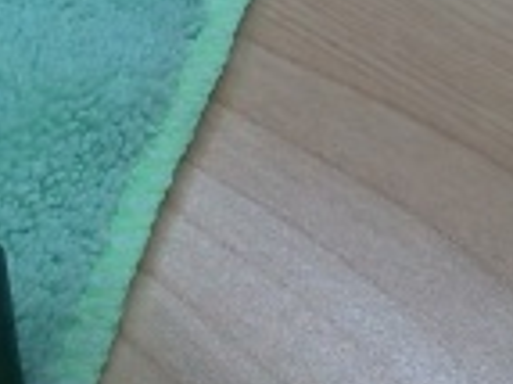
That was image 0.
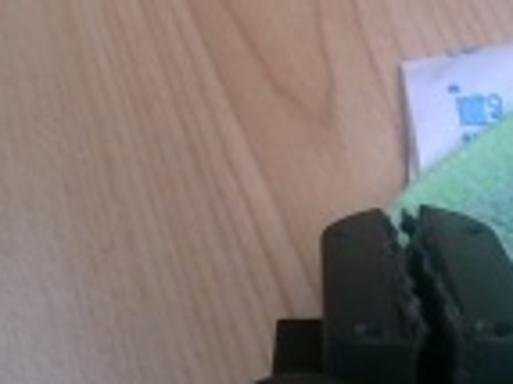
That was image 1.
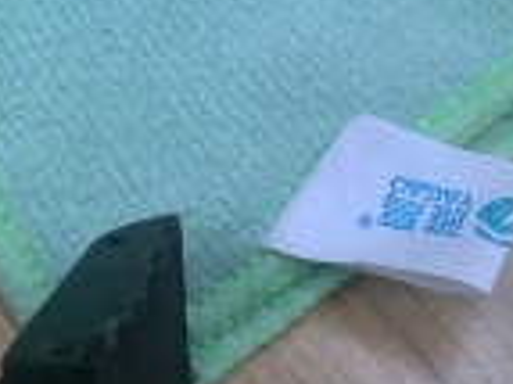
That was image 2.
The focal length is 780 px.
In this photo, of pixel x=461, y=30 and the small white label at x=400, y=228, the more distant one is pixel x=461, y=30.
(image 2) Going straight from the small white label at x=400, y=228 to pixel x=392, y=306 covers 0.6 inches.
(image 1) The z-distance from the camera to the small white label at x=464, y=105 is 4.9 inches.
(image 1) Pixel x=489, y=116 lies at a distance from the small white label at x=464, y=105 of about 0.2 inches.
